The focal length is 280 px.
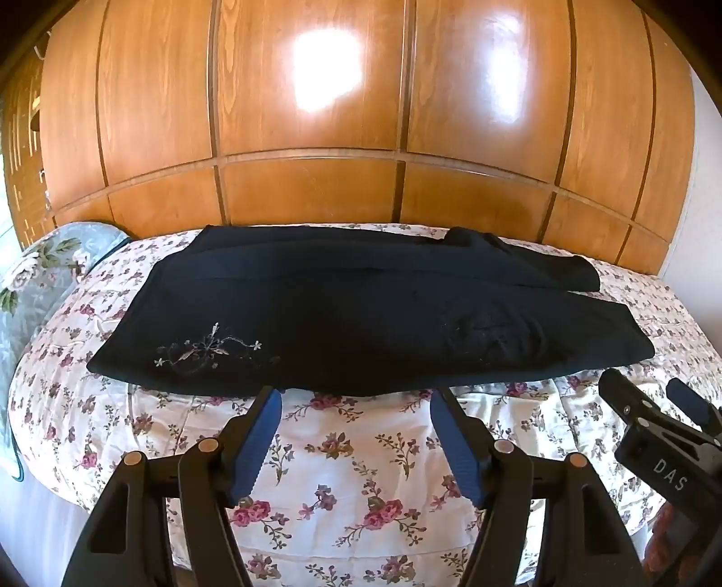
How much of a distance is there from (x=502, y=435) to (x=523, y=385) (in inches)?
2.84

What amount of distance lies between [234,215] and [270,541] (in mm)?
621

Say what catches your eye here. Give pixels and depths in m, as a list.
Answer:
- pale floral embroidery [210, 350]: 0.278 m
- dark navy fabric pants [361, 325]: 0.308 m

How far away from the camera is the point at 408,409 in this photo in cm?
23.4

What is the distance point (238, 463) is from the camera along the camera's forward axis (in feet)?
0.22

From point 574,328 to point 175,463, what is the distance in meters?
0.44

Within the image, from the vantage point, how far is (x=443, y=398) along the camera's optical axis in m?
0.10

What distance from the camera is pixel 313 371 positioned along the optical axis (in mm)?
262

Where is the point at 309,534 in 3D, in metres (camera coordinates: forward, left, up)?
(0.150, 0.034, -0.160)

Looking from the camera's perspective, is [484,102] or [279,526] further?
[484,102]

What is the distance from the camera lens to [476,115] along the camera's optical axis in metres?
0.42

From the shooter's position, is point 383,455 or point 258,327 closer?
point 383,455

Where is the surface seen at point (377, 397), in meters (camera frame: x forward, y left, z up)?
(0.244, -0.020, -0.077)

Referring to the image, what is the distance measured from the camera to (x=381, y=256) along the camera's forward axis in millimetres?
366

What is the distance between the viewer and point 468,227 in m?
0.59

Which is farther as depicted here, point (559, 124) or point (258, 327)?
point (559, 124)

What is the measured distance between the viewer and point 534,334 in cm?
29.7

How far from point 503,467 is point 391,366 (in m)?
0.20
